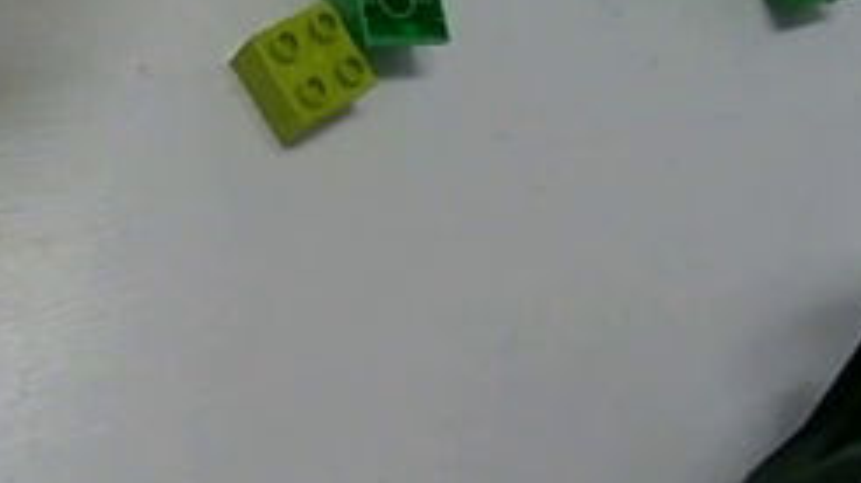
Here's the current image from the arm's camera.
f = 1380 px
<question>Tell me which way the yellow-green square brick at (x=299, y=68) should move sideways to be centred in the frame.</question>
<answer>right</answer>
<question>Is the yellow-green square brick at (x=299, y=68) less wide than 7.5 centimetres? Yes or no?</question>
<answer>yes</answer>
